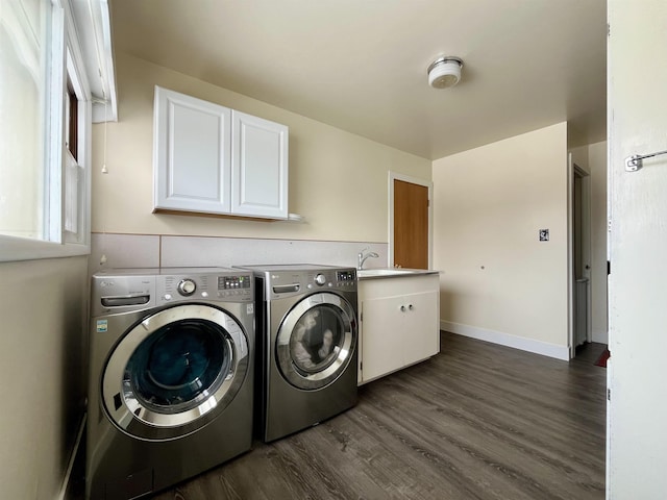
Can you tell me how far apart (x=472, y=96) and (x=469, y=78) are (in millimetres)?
270

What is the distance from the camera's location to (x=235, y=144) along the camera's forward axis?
6.24 feet

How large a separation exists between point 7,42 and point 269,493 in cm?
188

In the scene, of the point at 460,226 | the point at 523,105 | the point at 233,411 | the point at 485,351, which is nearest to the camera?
the point at 233,411

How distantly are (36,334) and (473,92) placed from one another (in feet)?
9.59

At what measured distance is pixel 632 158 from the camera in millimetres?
954

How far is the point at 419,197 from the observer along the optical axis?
3738 mm

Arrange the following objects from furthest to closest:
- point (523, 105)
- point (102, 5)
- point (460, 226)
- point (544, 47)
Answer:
point (460, 226) > point (523, 105) > point (544, 47) > point (102, 5)

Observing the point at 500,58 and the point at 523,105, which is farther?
the point at 523,105

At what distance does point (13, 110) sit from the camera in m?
0.84

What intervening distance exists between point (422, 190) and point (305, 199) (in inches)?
75.6

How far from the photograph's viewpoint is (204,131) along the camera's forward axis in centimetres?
179

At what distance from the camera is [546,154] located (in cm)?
288

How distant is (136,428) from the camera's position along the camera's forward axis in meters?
1.18

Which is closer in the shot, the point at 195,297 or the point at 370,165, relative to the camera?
the point at 195,297

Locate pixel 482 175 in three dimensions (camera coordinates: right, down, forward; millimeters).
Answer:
(1853, -930, 3424)

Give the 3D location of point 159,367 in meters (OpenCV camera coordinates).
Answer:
(-0.83, 0.56, 1.31)

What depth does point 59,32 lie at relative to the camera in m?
1.04

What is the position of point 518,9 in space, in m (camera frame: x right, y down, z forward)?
(0.98, -1.28, 1.46)

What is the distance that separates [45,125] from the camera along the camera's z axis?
1.04 metres

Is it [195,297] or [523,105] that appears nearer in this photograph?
[195,297]

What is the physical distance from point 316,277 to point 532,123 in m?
2.80

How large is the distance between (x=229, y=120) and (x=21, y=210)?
1269 mm
